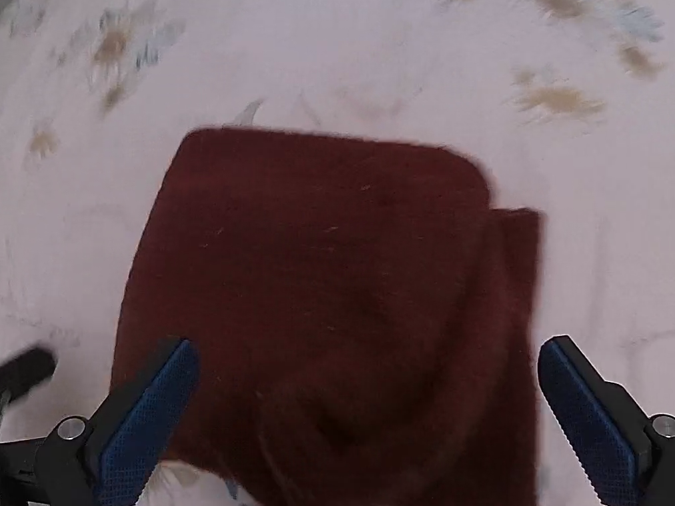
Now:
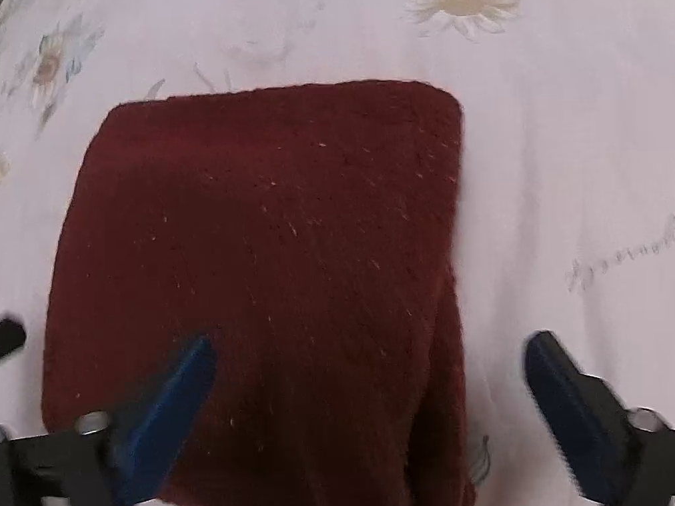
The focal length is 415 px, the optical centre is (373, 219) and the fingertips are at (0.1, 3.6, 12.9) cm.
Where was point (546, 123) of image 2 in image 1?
[615, 222]
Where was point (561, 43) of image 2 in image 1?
[633, 153]
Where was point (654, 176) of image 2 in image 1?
out of view
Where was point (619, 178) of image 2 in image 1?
[661, 274]
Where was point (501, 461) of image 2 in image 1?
[562, 492]
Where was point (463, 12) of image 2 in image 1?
[559, 109]
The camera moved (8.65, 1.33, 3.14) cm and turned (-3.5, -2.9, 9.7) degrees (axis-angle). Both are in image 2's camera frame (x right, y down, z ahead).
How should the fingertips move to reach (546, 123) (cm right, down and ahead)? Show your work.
Same point in image 1: (615, 222)
Lens distortion: too large to triangulate
Estimated depth ~ 23.2 cm
Right of the camera ~ 10.5 cm
Down from the camera ~ -5.9 cm
From the fingertips = (right, down, depth) - fingertips = (10.5, -5.9, 23.2) - (0.1, 3.6, 12.9) = (10.4, -9.5, 10.3) cm
If I closed now, would that point be between the fingertips? no
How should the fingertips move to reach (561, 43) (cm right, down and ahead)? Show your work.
Same point in image 1: (633, 153)
Lens distortion: too large to triangulate
Estimated depth ~ 24.9 cm
Right of the camera ~ 13.1 cm
Down from the camera ~ -12.3 cm
From the fingertips = (right, down, depth) - fingertips = (13.1, -12.3, 24.9) - (0.1, 3.6, 12.9) = (13.0, -15.9, 12.0) cm
If I closed now, would that point be between the fingertips? no
